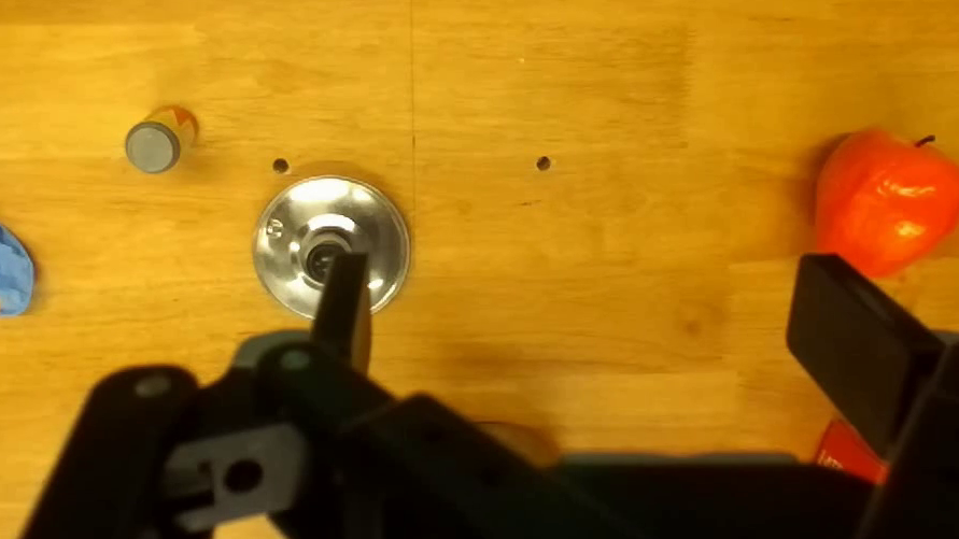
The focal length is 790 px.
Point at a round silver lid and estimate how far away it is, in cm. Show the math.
Location: (330, 216)
Edge pixels: (253, 252), (408, 238)
Apparent size = √((408 - 253)² + (252 - 238)²) = 156 px
Physical size ≈ 9.3 cm
Depth = focal length · physical size / apparent size = 790 · 9.3 / 156 = 47.1 cm
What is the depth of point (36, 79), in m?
0.455
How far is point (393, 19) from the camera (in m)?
0.454
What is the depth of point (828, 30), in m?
0.468
